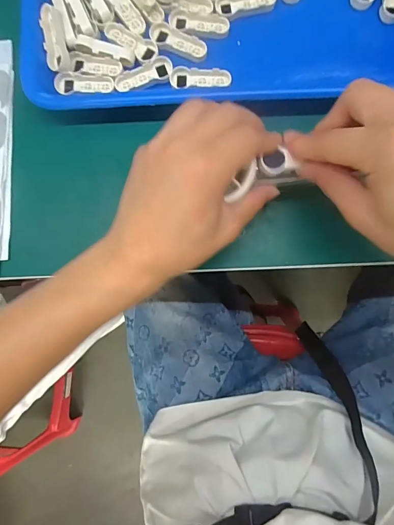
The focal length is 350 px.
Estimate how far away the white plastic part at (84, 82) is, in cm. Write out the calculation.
Endpoints: (54, 84), (114, 84)
True size ~ 5.1 cm
Size in pixels = 114 - 54 = 60 px
Depth = focal length * true size / size in pixels = 350 * 5.1 / 60 = 29.7 cm
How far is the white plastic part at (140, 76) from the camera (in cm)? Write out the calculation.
Endpoints: (116, 90), (172, 64)
True size ~ 5.2 cm
Size in pixels = sqrt((172 - 116)**2 + (90 - 64)**2) = 62 px
Depth = focal length * true size / size in pixels = 350 * 5.2 / 62 = 29.4 cm
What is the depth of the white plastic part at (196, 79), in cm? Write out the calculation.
Endpoints: (169, 77), (231, 77)
True size ~ 5.2 cm
Size in pixels = 231 - 169 = 62 px
Depth = focal length * true size / size in pixels = 350 * 5.2 / 62 = 29.4 cm
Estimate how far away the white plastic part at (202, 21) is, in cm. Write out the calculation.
Endpoints: (168, 20), (230, 27)
True size ~ 5.2 cm
Size in pixels = sqrt((230 - 168)**2 + (27 - 20)**2) = 62 px
Depth = focal length * true size / size in pixels = 350 * 5.2 / 62 = 29.4 cm
